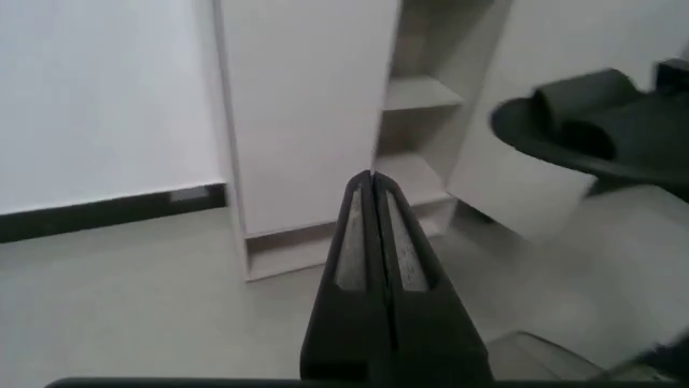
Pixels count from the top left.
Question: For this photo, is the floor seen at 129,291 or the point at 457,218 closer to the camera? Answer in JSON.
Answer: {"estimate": "floor seen at 129,291"}

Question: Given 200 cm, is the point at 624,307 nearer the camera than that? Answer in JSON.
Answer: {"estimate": true}

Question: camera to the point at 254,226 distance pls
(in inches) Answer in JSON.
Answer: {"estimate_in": 28.3}

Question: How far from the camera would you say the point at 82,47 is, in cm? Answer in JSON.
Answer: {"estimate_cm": 65.9}

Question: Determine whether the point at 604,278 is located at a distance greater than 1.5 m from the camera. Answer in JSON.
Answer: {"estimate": false}

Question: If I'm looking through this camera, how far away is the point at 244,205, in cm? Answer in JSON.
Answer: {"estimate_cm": 67.4}

